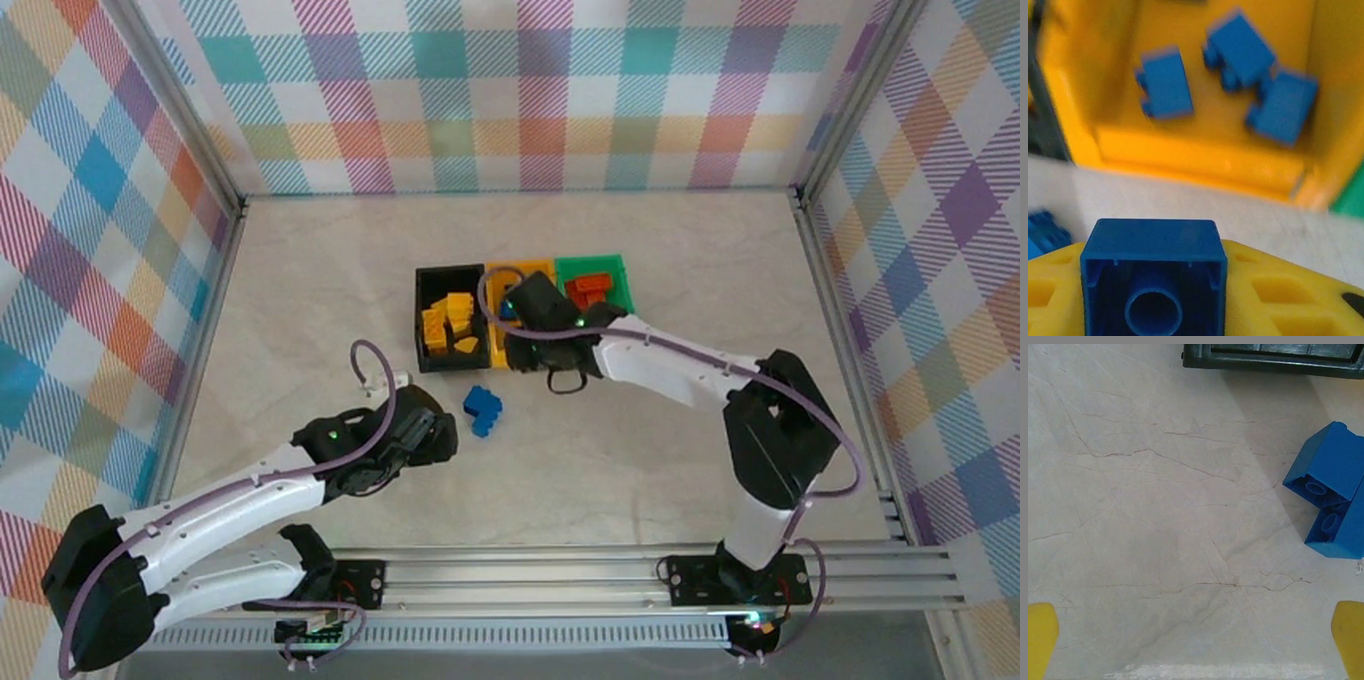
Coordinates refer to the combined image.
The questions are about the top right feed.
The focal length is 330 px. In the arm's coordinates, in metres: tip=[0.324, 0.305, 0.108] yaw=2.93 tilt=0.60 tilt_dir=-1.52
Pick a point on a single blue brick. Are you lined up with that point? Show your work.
Single blue brick: at (1154, 273)
Where the gripper would land if it went straight down: (1153, 259)
Gap right in the image ≈ 0.004 m
Gap up in the image ≈ 0.002 m
Image right, in the arm's axes = (cos(yaw), sin(yaw)) = (cos(2.93), sin(2.93)) = (-0.978, 0.210)
Image up, in the arm's axes = (-sin(yaw), cos(yaw)) = (-0.210, -0.978)
Move = gap right × image right + gap up × image up = 0.004 × (-0.978, 0.210) + 0.002 × (-0.210, -0.978) = (-0.004, -0.001) m
Goal = tip + move = (0.324, 0.305) + (-0.004, -0.001) = (0.320, 0.304) m
Distance to move = √((-0.004)² + (-0.001)²) = 0.004 m
Lined up (within 0.02 m)? 0.004 < 0.02, so yes
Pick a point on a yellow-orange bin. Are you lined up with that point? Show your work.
Yellow-orange bin: at (1194, 156)
Where the gripper would land if it went straight down: (1153, 259)
Gap right in the image ≈ 0.010 m
Gap up in the image ≈ 0.031 m
Image right, in the arm's axes = (cos(yaw), sin(yaw)) = (cos(2.93), sin(2.93)) = (-0.978, 0.210)
Image up, in the arm's axes = (-sin(yaw), cos(yaw)) = (-0.210, -0.978)
Move = gap right × image right + gap up × image up = 0.010 × (-0.978, 0.210) + 0.031 × (-0.210, -0.978) = (-0.016, -0.028) m
Goal = tip + move = (0.324, 0.305) + (-0.016, -0.028) = (0.308, 0.277) m
Distance to move = √((-0.016)² + (-0.028)²) = 0.032 m
Lined up (within 0.02 m)? 0.032 ≥ 0.02, so no
